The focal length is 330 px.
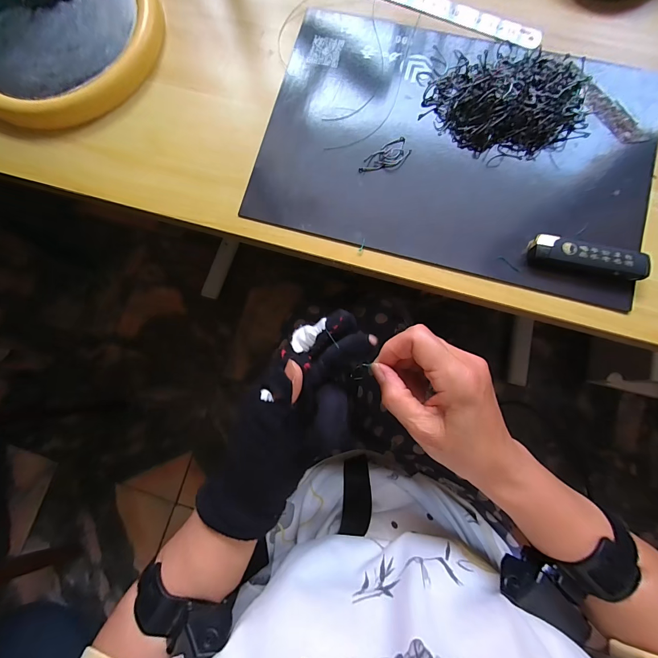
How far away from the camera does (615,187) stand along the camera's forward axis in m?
0.252

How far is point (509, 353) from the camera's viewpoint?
1028mm

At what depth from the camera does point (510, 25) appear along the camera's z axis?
11.00 inches

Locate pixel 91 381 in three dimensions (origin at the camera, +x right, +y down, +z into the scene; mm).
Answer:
(-778, 171, 1079)

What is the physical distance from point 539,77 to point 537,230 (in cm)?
11.4

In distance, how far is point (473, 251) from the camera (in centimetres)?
25.0

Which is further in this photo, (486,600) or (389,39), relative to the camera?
(389,39)

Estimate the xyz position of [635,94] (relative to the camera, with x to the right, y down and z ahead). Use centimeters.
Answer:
(24.4, -18.6, 26.1)

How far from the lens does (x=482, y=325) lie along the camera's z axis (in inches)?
41.37

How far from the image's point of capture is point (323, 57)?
11.12 inches

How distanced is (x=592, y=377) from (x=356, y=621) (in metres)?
1.090

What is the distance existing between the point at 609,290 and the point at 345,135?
0.761 ft

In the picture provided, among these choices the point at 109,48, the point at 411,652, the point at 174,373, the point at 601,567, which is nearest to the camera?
the point at 411,652

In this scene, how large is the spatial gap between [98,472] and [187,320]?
53.2 centimetres

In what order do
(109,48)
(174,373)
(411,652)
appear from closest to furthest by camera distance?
(411,652) → (109,48) → (174,373)

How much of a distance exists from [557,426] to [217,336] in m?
1.103

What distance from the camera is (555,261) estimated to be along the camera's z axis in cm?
23.8

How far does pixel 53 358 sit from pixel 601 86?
4.759 ft

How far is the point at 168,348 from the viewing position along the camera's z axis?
1.062 meters

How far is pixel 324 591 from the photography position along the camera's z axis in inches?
9.81

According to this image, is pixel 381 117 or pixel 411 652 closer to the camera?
pixel 411 652

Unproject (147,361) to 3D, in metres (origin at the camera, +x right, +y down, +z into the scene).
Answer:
(-0.587, 0.104, 1.065)

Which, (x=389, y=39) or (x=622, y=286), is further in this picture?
(x=389, y=39)
